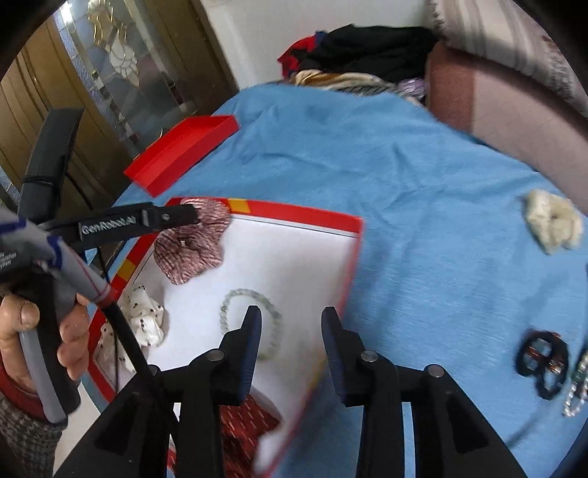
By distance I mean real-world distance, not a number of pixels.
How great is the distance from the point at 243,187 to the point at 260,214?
3.09 inches

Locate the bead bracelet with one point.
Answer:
(235,296)

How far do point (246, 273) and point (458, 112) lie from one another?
18.69 inches

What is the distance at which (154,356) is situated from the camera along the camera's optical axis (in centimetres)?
17.9

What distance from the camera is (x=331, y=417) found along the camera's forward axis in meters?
0.132

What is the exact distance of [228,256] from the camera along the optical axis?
228mm

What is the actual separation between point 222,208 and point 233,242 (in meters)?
0.044

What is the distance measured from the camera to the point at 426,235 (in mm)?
194

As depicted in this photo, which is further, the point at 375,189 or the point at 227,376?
the point at 375,189

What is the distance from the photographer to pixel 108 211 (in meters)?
0.090

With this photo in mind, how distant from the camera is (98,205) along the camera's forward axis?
61.1 centimetres

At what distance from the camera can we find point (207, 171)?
0.350 meters

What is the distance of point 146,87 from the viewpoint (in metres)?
0.552

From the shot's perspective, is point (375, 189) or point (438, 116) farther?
point (438, 116)

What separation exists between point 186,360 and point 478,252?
0.296 metres

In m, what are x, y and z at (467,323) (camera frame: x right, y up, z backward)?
(0.148, -0.058, -0.139)

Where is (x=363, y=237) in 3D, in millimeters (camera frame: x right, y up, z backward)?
(71, 15, -210)

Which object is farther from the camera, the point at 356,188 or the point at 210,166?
the point at 210,166
